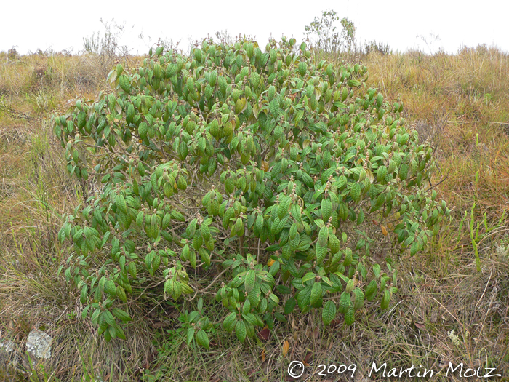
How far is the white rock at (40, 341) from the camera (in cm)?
344.7
